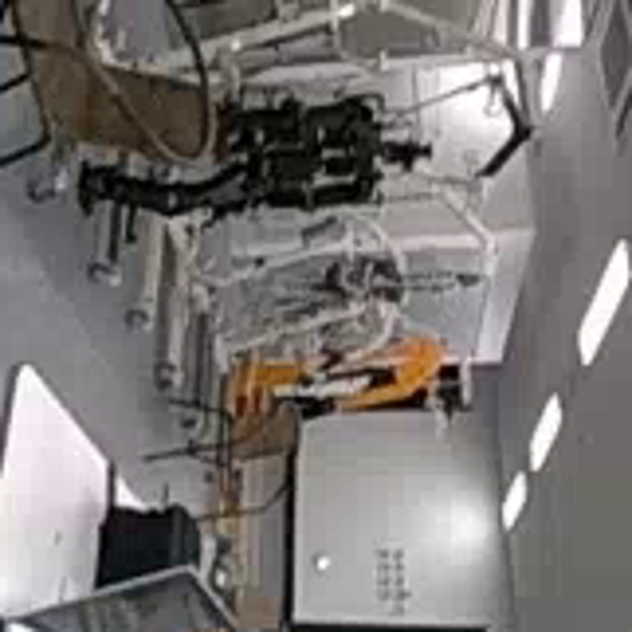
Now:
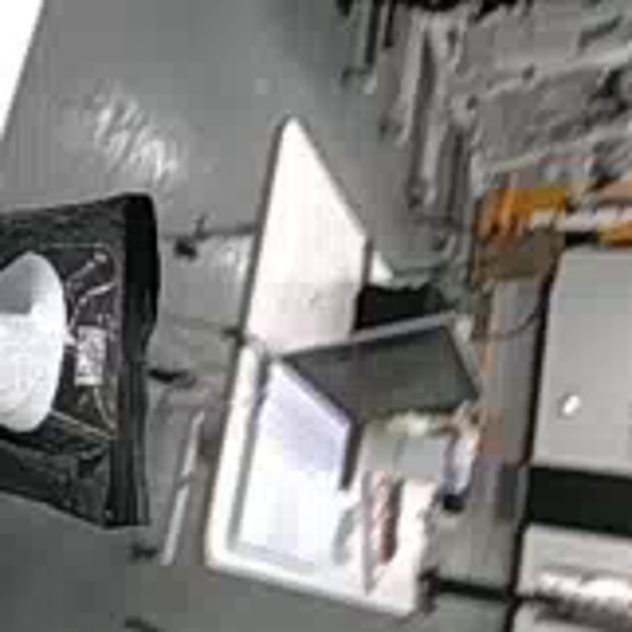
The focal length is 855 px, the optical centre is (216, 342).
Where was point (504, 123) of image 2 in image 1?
[242, 306]
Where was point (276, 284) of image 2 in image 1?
[14, 532]
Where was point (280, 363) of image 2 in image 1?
[18, 624]
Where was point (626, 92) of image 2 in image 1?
[344, 283]
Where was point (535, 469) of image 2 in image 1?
[297, 627]
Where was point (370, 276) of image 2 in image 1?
[116, 499]
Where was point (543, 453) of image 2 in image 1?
[302, 614]
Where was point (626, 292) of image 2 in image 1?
[361, 453]
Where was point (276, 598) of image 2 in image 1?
out of view
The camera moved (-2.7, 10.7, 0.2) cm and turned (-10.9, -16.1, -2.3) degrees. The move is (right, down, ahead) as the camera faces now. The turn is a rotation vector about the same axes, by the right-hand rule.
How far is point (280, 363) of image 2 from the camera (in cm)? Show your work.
In image 1: (18, 624)
Lens distortion: small
With the camera's turn undone = (18, 624) rotated by (10.9, 16.1, 2.3) degrees = (258, 444)
Parallax in y = 444 - 363 = 81 px
Pixels from centre = 444 - 342 = 102 px
Depth = (focal length × move down - pixels from centre × move ahead) / parallax = (855 × 10.7 - 102 × 0.2) / 81 = (9148.5 - 20.4) / 81 = 9128.1 / 81 = 112.7 cm
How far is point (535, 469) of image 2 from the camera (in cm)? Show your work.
In image 1: (297, 627)
Lens distortion: small
With the camera's turn undone = (297, 627) rotated by (10.9, 16.1, 2.3) degrees = (535, 475)
Parallax in y = 475 - 469 = 6 px, too small to triangulate
Depth ≈ 839.9 cm
